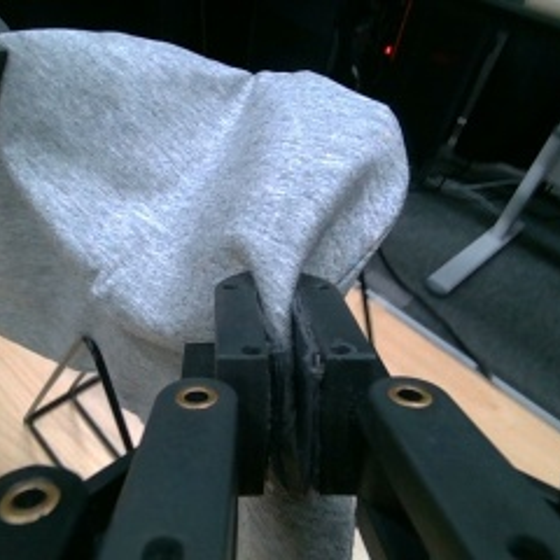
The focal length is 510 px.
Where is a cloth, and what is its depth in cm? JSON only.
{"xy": [155, 171], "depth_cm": 17.3}
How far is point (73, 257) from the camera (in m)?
0.17
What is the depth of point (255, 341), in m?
0.08
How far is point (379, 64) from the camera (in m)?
1.73
